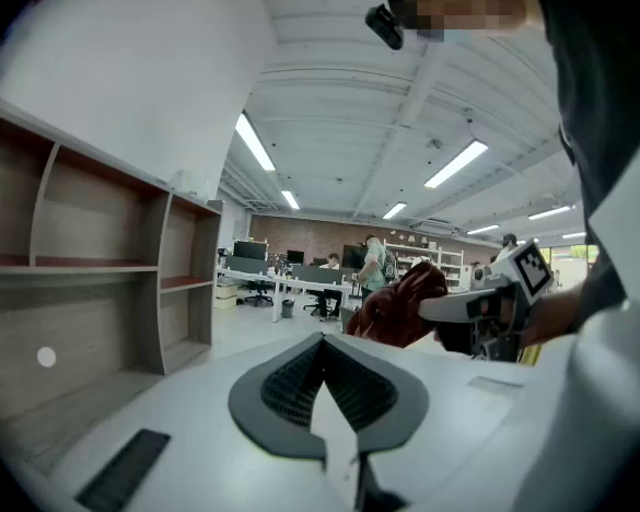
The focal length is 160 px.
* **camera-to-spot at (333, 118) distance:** 1.7 metres
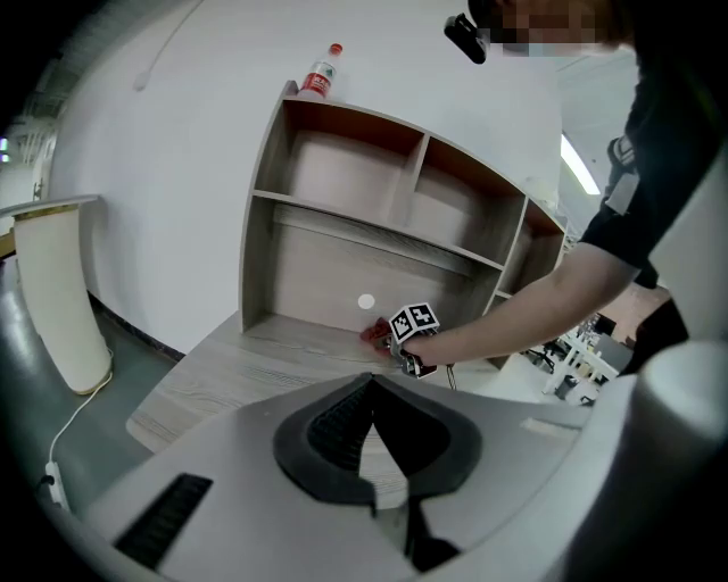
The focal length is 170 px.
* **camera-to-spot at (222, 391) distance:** 0.2 metres
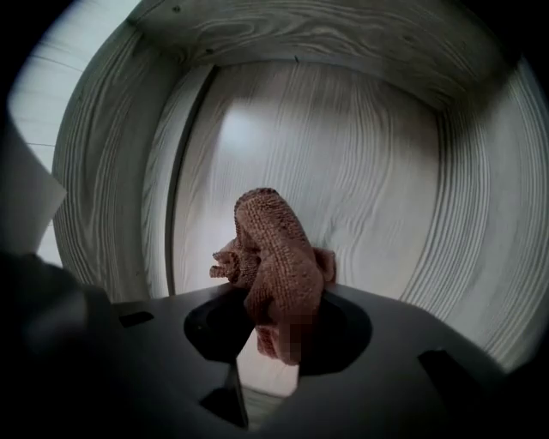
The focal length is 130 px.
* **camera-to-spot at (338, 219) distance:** 0.1 metres
